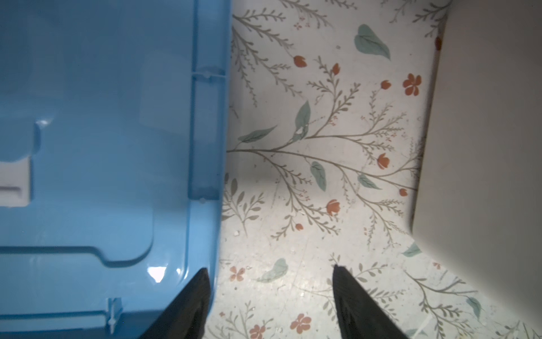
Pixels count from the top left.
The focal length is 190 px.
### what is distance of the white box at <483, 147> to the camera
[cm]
11 centimetres.

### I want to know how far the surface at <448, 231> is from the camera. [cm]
13 centimetres.

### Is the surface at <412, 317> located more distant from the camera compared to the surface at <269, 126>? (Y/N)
Y.

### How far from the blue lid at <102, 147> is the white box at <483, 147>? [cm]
23 centimetres.

